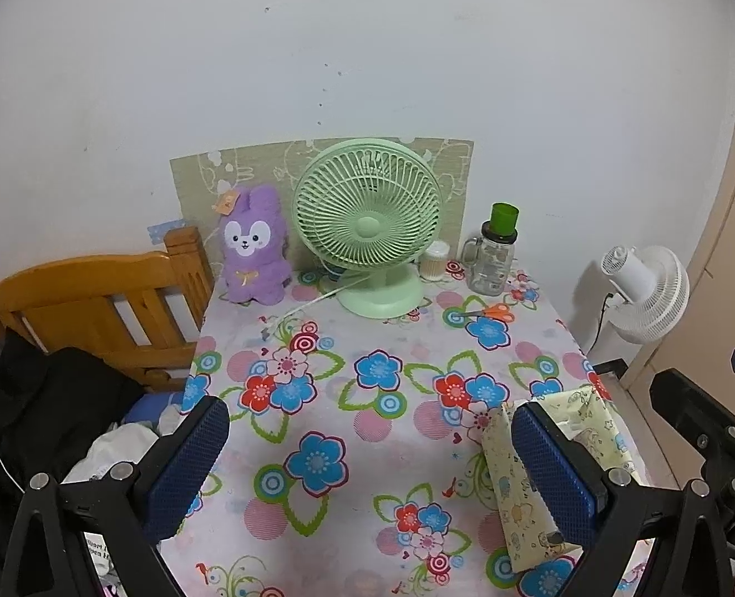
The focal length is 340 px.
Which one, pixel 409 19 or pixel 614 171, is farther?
pixel 614 171

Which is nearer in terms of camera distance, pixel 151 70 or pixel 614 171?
pixel 151 70

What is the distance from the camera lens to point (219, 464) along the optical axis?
40.2cm

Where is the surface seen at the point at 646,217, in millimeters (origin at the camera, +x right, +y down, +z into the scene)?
(884, -258, 788)

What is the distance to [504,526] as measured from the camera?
0.314 meters

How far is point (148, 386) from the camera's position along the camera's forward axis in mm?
864

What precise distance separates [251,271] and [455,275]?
432 mm

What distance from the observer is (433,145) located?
61.5cm

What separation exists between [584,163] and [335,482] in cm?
85.1

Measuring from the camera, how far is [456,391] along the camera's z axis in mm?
506

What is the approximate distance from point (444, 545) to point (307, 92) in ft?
2.351

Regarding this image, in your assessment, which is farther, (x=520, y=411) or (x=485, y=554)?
(x=485, y=554)

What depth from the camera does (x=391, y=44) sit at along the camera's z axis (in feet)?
1.560

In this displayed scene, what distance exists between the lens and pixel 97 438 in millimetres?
573

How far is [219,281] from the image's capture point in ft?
2.363

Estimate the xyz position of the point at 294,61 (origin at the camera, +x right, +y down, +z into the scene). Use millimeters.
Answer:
(-126, -409, 475)

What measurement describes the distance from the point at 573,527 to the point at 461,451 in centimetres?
40.3

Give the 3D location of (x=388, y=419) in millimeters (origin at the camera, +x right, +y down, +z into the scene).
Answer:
(30, 174, 470)

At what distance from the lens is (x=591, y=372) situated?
0.520 m

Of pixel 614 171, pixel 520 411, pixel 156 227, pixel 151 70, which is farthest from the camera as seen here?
pixel 614 171

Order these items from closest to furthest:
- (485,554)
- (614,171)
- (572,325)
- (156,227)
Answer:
(485,554) → (156,227) → (614,171) → (572,325)

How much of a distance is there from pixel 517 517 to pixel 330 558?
0.719ft

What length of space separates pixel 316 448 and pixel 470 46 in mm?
724
